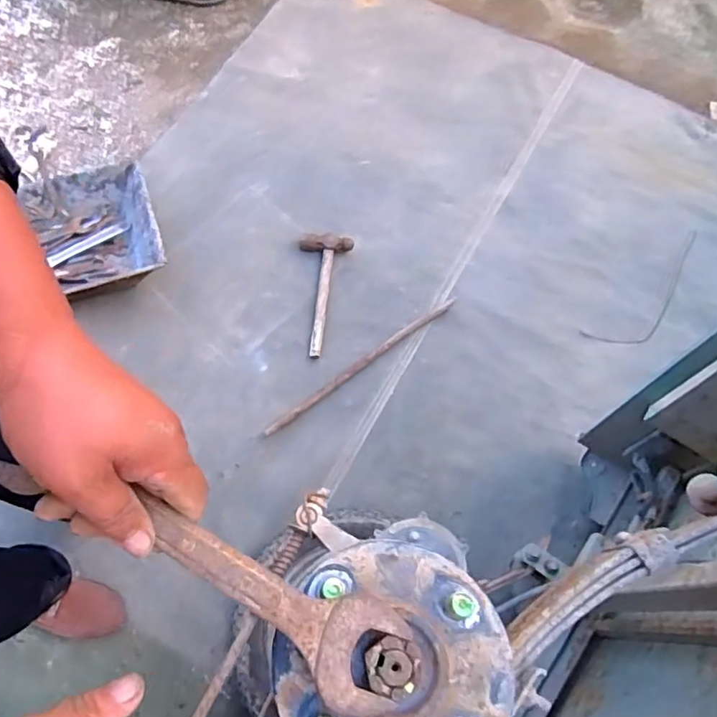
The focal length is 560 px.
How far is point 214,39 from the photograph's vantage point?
1.586m

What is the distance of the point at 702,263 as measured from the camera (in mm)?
1459

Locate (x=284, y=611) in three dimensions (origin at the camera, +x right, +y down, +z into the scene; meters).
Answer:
(-0.040, 0.136, 0.292)

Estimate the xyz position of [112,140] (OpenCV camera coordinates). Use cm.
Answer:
(-63.9, -56.2, 142.9)

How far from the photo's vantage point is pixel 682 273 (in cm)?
143.9

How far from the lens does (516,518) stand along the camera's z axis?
1221mm

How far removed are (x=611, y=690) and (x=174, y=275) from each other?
1.132 metres

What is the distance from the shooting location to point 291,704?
30.4 centimetres

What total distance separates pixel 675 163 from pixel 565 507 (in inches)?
35.62

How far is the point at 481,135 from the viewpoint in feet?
5.027

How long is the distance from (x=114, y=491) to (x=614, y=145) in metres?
1.594

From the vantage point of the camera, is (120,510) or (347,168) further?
(347,168)

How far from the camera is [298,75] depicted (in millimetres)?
1546

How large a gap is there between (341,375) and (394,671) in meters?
0.926

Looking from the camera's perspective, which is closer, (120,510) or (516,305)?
(120,510)

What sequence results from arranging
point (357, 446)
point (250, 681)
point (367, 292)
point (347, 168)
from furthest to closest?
point (347, 168) → point (367, 292) → point (357, 446) → point (250, 681)

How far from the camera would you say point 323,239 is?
133.9 cm

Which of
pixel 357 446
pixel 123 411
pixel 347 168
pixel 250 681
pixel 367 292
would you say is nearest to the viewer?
pixel 123 411

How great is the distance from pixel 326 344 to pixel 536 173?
703mm

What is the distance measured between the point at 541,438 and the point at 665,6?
50.45 inches

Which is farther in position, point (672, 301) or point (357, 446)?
point (672, 301)

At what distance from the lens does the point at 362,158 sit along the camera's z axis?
1468 millimetres

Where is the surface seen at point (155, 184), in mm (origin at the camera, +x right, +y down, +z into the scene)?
(-504, -428, 1369)
